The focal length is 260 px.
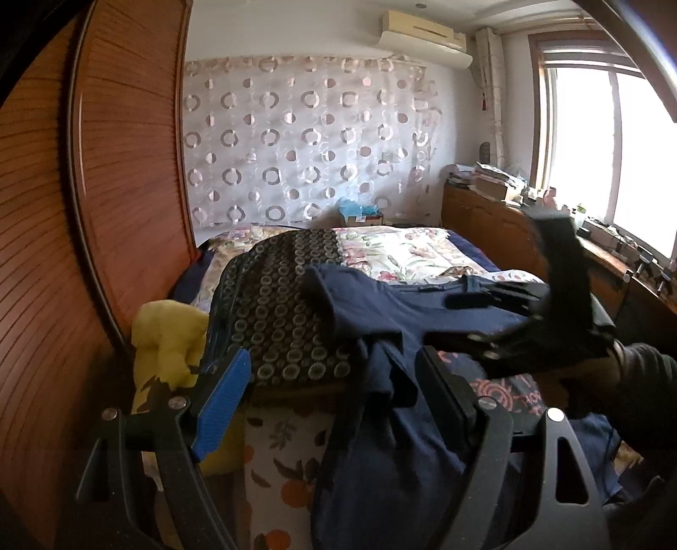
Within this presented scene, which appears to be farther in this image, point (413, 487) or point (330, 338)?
point (330, 338)

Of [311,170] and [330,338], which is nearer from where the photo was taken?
[330,338]

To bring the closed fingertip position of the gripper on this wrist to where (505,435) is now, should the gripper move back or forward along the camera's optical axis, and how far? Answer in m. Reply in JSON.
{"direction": "back", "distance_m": 0.079}

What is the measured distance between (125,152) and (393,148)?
1904 millimetres

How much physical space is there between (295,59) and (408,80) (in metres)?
0.912

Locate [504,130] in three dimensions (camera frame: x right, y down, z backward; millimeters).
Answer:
(1499, -1330, -1607)

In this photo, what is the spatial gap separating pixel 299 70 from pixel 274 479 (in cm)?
217.0

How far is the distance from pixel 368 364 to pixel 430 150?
7.376 feet

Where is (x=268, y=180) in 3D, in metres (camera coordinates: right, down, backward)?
(-0.475, -0.783, -1.827)

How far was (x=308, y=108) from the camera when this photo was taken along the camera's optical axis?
1618mm

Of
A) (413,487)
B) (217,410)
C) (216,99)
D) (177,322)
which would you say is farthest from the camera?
(216,99)

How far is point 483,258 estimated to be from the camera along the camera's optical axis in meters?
1.233

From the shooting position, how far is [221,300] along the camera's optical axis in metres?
0.323

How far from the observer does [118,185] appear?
0.485m

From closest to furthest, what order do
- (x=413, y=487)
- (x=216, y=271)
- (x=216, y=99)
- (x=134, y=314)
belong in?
(x=413, y=487)
(x=134, y=314)
(x=216, y=271)
(x=216, y=99)

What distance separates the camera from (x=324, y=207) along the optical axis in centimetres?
202.1

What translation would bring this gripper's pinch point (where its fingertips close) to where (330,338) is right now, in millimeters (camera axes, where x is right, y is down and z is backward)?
(-1, 18, -119)

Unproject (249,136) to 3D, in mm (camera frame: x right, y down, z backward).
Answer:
(-602, -1079, -1637)

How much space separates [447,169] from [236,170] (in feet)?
5.875

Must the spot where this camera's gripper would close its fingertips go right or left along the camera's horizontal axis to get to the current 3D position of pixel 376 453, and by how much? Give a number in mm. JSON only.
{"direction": "right", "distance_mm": 40}

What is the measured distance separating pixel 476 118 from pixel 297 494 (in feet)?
9.056

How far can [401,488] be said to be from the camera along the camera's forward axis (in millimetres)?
164

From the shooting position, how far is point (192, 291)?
826 mm

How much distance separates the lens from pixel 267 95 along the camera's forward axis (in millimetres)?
1507

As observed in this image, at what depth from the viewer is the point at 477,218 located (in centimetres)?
179.3

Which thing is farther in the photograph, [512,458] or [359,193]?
[359,193]

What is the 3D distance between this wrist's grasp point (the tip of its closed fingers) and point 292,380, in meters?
0.104
